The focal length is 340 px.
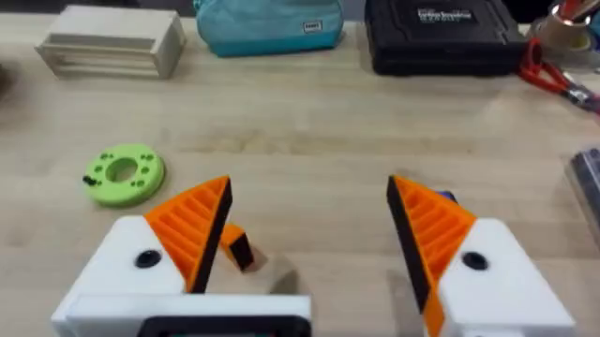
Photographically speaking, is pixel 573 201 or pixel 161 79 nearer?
pixel 573 201

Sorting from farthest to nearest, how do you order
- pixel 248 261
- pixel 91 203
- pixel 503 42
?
1. pixel 503 42
2. pixel 91 203
3. pixel 248 261

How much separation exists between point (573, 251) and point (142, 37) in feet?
2.089

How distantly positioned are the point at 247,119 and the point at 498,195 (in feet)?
1.143

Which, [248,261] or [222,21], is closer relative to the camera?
[248,261]

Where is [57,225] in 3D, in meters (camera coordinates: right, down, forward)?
(-0.287, 0.072, 0.399)

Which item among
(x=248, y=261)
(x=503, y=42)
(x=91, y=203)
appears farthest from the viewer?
(x=503, y=42)

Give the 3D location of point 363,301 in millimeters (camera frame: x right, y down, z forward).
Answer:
(62, 144, 357)

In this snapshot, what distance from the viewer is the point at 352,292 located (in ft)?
1.187

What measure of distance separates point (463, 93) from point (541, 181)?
17.1 centimetres

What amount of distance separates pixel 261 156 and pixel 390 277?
0.219 metres

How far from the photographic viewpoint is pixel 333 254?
38.5cm

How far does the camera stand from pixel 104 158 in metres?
0.437

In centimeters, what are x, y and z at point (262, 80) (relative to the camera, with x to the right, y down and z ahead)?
(-6.6, -13.3, 54.4)

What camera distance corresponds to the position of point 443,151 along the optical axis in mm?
467

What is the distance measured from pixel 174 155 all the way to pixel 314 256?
230mm

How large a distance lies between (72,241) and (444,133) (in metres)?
0.490

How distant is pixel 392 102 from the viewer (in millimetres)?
519

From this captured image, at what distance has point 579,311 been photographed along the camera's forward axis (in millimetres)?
355

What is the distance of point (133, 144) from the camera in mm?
442

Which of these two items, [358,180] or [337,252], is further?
[358,180]

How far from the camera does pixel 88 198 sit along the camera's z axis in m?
0.419

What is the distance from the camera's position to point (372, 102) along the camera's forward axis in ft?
1.700
